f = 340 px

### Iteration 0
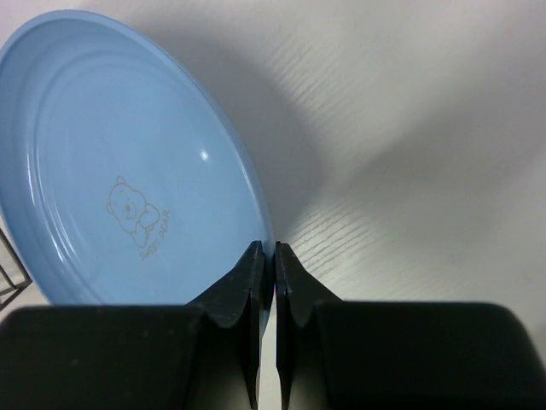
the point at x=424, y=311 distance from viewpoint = 1.3 in
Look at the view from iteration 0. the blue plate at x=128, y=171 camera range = 7.5 in

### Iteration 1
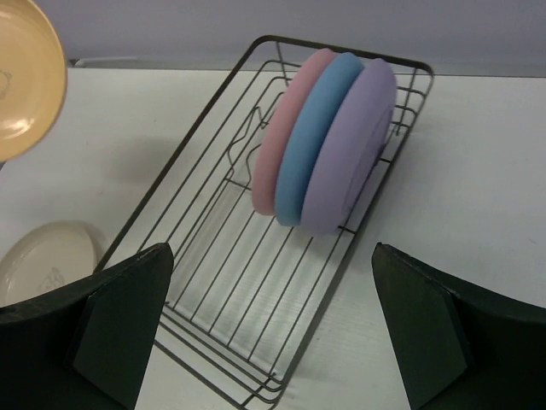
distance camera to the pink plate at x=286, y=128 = 11.5 in
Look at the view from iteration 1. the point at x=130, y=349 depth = 4.3 in
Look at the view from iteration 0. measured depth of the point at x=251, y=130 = 7.4 in

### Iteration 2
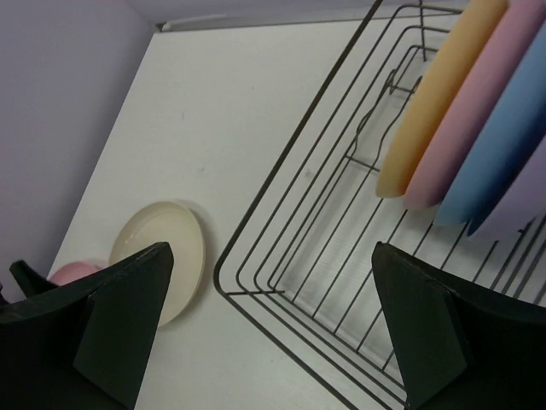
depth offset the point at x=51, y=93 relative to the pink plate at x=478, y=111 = 17.0 in
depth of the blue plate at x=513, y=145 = 8.0 in

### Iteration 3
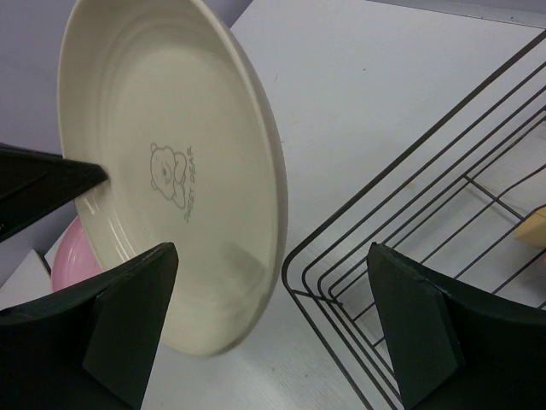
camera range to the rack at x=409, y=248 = 14.5 in
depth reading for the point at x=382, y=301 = 4.9 in
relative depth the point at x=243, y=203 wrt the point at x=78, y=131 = -3.6 in
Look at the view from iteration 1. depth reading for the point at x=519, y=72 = 18.5 in
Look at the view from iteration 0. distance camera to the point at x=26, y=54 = 6.8 in

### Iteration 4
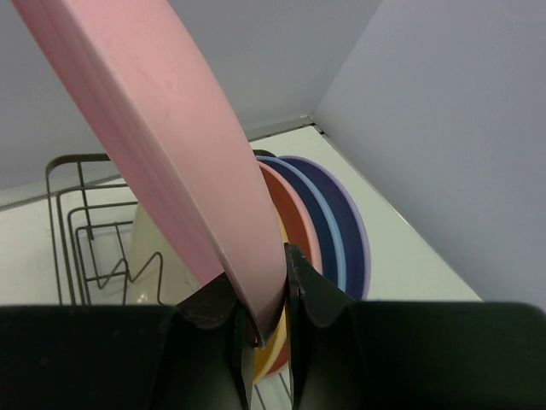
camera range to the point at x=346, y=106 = 28.6 in
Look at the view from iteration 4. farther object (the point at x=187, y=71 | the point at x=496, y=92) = the point at x=496, y=92
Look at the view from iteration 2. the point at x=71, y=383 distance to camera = 3.1 in
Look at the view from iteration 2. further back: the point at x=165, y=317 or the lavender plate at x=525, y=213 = the point at x=165, y=317
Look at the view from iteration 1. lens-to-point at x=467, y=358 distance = 2.9 in
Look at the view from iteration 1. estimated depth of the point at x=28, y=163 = 26.5 in
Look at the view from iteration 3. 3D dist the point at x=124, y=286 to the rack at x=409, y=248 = 13.2 in
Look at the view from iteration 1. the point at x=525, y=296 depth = 13.7 in
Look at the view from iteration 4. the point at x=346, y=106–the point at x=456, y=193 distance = 11.2 in
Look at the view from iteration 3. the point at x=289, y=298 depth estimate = 15.7 in
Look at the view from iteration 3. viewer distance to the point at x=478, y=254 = 13.3 in
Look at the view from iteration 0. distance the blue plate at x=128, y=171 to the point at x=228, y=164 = 2.6 in
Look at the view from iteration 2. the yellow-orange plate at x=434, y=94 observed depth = 8.9 in
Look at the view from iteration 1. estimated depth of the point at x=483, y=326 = 2.7 in
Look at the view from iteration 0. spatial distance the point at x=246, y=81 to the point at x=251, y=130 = 1.0 in
